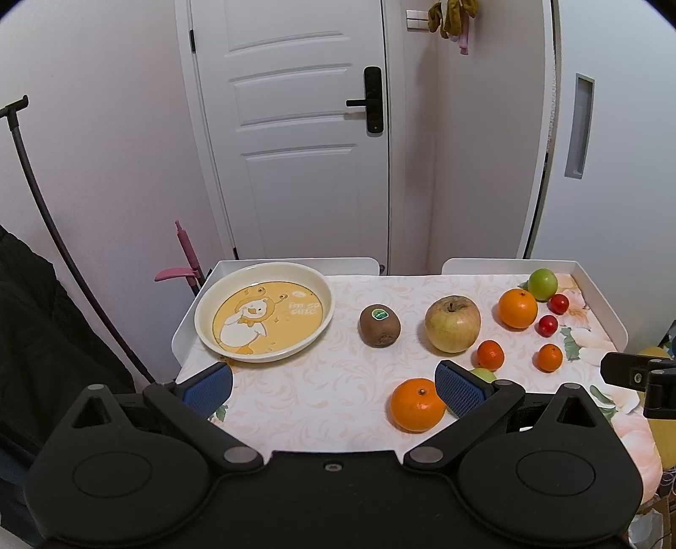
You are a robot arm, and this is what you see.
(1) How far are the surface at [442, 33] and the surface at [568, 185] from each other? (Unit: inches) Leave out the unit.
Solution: 26.5
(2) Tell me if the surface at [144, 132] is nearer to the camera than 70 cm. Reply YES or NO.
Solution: NO.
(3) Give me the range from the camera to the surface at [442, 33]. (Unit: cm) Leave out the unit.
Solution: 69.8
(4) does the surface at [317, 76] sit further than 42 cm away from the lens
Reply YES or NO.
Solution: YES.
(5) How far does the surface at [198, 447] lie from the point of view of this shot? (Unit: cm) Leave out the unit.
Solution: 6.1
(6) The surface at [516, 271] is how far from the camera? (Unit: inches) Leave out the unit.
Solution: 19.2
